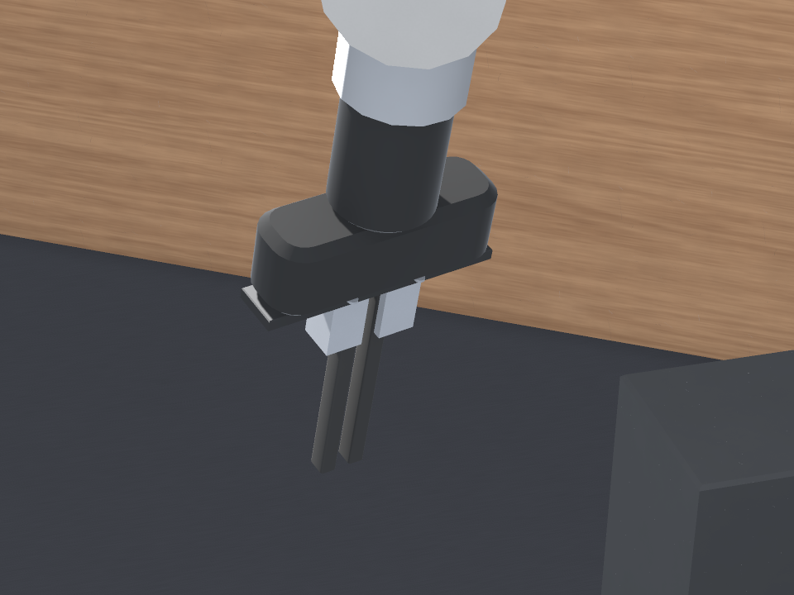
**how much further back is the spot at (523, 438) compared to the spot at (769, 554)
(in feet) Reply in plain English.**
The gap is 3.6ft.

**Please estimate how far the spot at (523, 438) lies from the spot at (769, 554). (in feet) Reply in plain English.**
They're about 3.7ft apart.

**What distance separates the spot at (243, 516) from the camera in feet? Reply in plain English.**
11.2ft from the camera.

